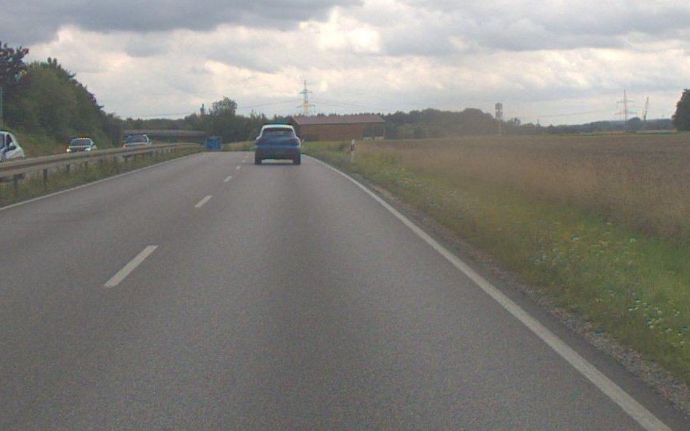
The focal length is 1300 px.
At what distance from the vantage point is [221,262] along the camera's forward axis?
47.9ft

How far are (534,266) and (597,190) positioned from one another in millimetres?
10410

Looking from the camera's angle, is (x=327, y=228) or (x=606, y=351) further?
(x=327, y=228)

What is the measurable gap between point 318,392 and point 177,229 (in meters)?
11.6

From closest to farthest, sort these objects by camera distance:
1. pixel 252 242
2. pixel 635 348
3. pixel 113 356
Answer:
pixel 113 356, pixel 635 348, pixel 252 242

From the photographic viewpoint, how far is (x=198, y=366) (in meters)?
8.33

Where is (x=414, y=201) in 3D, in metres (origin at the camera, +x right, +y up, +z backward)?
(1.40, 0.27, -26.04)

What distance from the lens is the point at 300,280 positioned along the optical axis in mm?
12901

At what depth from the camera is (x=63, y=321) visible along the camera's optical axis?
10.1 metres

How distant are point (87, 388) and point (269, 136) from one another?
45.6 meters

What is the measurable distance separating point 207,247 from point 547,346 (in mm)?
7730

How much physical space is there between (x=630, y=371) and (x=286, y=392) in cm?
221

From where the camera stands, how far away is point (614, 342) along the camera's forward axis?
9.43 metres

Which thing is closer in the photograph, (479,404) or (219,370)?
(479,404)

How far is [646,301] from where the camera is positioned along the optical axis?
10388mm

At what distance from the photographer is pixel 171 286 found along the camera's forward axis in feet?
40.3

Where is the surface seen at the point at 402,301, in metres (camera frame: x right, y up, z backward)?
(0.50, -0.71, -11.42)

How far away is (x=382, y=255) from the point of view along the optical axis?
15.3m

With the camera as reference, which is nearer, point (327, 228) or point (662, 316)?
point (662, 316)

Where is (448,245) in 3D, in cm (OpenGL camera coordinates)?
(131, -35, -1651)

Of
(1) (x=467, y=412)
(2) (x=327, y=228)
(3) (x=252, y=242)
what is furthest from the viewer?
(2) (x=327, y=228)

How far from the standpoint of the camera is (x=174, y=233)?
18.2m

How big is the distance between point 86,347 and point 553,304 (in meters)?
4.41
